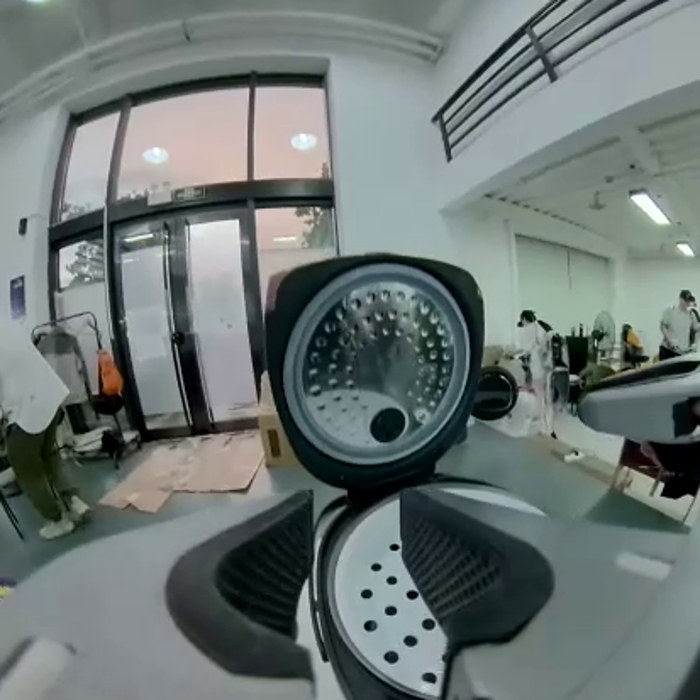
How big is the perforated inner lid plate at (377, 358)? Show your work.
Real size ≈ 21.6 cm
Edges: (369, 463), (384, 263)
Apparent size = √((384 - 369)² + (463 - 263)²) = 201 px
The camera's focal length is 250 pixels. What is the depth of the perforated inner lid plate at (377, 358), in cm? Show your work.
Distance from the camera = focal length × real size / apparent size = 250 × 21.6 / 201 = 26.9 cm
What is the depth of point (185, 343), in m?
2.43
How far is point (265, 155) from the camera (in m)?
2.27
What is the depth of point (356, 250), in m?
2.44
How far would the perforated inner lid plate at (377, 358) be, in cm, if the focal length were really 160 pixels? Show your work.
Distance from the camera = focal length × real size / apparent size = 160 × 21.6 / 201 = 17.2 cm
